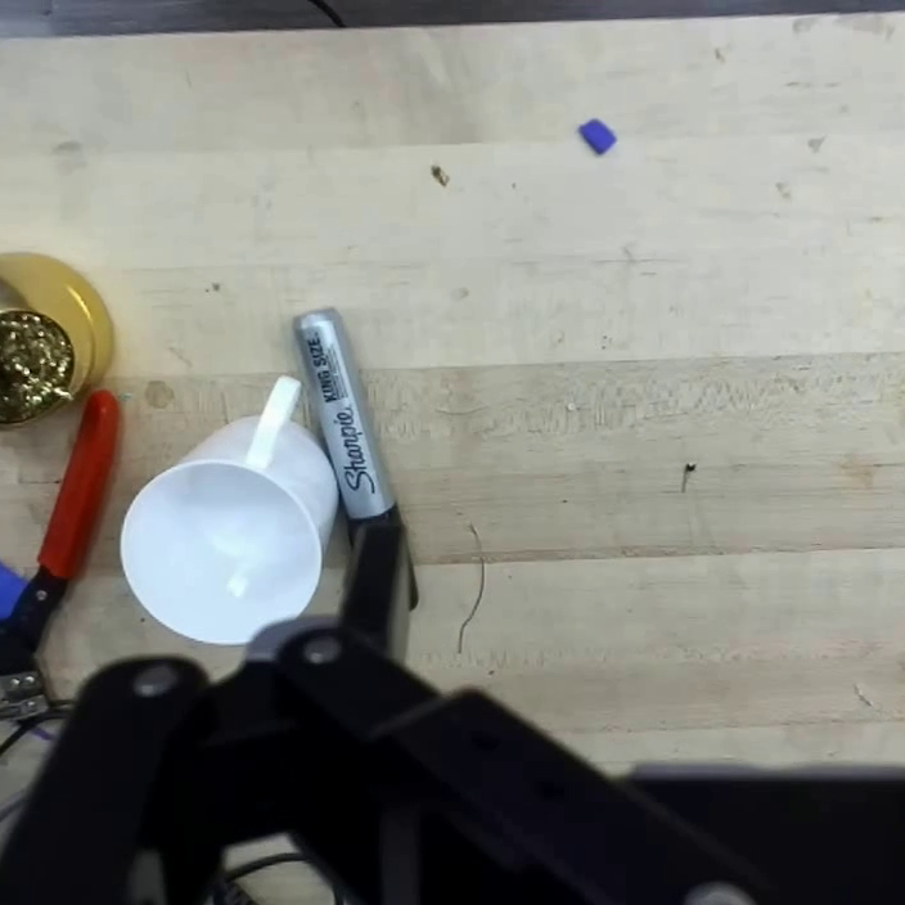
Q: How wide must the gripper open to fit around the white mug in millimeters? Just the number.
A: 90
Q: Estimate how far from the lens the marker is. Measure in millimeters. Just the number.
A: 394
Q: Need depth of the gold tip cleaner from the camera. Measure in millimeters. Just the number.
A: 346
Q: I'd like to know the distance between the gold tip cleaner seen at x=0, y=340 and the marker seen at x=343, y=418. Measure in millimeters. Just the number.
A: 130
